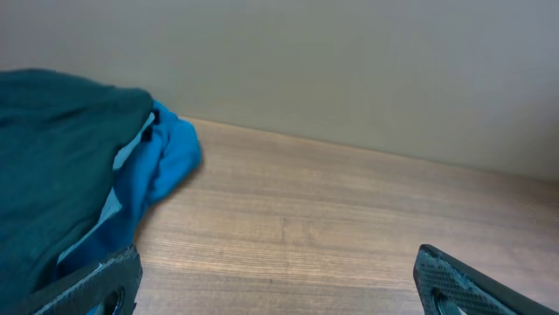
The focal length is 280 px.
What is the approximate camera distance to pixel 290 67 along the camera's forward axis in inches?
22.09

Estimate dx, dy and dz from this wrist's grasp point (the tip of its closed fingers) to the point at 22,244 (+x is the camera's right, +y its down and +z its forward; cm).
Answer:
(-18.5, 2.9, 10.7)

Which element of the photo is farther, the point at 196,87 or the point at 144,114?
the point at 196,87

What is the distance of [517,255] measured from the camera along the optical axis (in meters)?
0.447

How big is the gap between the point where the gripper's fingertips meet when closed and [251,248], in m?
0.249

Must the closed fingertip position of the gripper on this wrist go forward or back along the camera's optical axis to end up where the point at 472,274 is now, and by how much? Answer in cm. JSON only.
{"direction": "back", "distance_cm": 2.4}

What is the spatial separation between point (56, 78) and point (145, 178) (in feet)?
0.801

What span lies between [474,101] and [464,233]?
0.327 metres

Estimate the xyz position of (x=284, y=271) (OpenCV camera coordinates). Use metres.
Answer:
(0.005, 0.126, 0.314)

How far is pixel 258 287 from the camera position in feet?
0.947

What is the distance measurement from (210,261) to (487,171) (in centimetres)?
77.2

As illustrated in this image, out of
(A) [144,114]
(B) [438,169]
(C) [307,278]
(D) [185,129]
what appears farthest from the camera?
(B) [438,169]

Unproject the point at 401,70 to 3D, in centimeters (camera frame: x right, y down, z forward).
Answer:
(24.8, -17.9, 57.9)

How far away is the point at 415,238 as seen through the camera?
1.385 ft

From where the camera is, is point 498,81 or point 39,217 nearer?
point 39,217

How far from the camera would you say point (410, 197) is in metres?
0.528

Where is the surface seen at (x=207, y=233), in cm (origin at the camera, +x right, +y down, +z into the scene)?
(-8.6, 8.9, 33.6)

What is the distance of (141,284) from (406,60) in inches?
22.93

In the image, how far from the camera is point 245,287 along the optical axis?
0.935 ft

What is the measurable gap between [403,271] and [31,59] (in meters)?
0.715

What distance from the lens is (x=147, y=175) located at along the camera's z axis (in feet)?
1.152

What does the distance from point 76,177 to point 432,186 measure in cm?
60.6

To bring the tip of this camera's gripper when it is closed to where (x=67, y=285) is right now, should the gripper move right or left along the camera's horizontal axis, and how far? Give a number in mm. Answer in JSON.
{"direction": "left", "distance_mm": 49}

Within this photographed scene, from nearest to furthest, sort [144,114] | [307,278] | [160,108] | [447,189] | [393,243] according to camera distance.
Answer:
1. [307,278]
2. [393,243]
3. [144,114]
4. [160,108]
5. [447,189]

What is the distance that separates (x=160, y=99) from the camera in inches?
22.73

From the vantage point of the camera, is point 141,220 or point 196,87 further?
point 196,87

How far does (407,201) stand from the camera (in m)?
0.510
